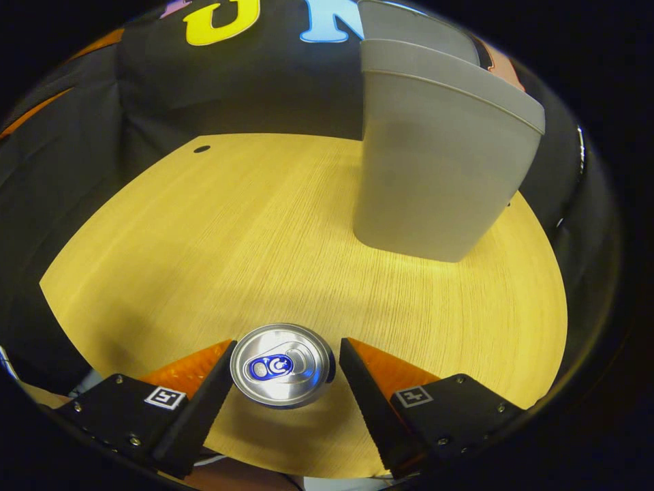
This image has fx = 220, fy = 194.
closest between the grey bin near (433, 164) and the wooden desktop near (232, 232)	The grey bin.
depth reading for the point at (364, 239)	11.4 inches.
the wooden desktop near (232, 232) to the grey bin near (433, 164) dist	11.3 inches.
